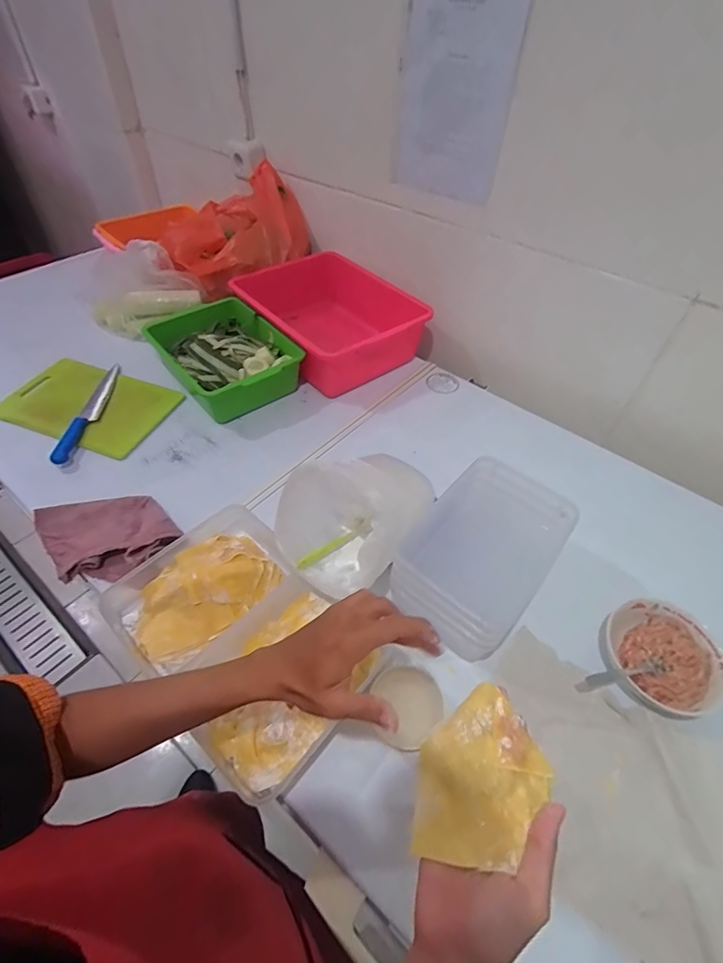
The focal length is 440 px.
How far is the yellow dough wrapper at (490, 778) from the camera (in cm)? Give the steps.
Edge pixels: (484, 682), (484, 871)
Real size ≈ 14.1 cm
Apparent size = 871 − 682 = 189 px
Distance = focal length × real size / apparent size = 440 × 14.1 / 189 = 32.8 cm
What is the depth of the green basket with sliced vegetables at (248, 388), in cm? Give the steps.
Edge pixels: (143, 330), (298, 385)
Real size ≈ 35.2 cm
Apparent size = √((298 − 143)² + (385 − 330)²) = 164 px
Distance = focal length × real size / apparent size = 440 × 35.2 / 164 = 94.4 cm
